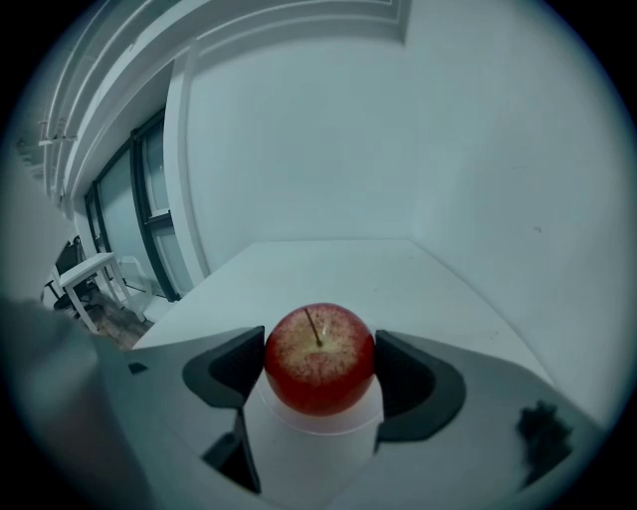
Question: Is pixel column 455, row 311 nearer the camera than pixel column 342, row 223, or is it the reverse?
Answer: pixel column 455, row 311

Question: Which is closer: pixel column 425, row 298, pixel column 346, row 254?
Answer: pixel column 425, row 298

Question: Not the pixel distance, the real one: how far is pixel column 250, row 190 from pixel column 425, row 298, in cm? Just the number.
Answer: 60.4

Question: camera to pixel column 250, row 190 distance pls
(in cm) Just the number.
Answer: 49.9

